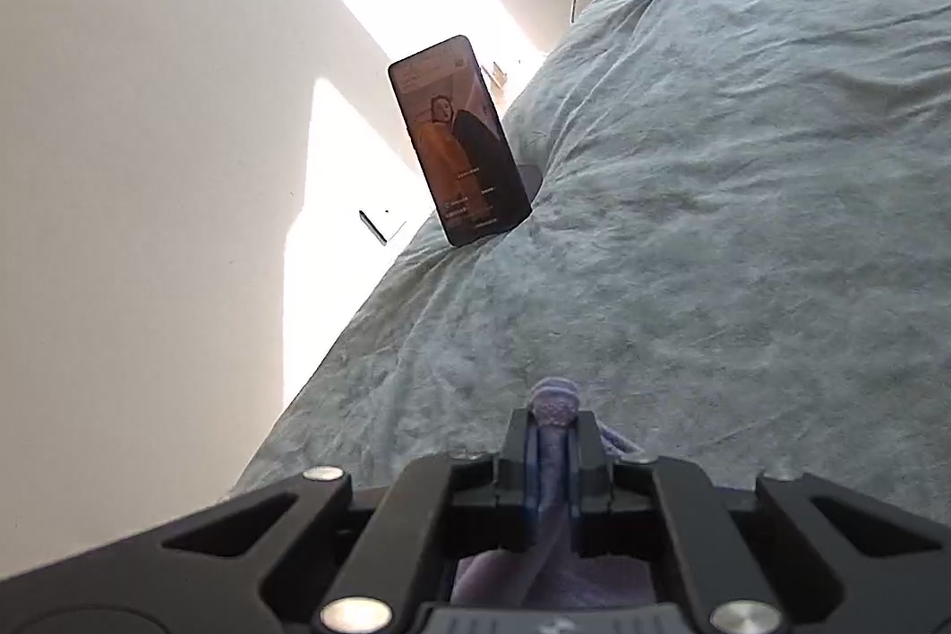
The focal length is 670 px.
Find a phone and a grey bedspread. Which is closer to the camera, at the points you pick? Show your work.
Phone: at (457, 136), depth ≈ 53.7 cm
Grey bedspread: at (900, 209), depth ≈ 29.9 cm
Comparison: 29.9 < 53.7
Answer: grey bedspread
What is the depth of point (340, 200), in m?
1.235
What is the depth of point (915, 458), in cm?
21.0
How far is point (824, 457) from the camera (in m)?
0.236
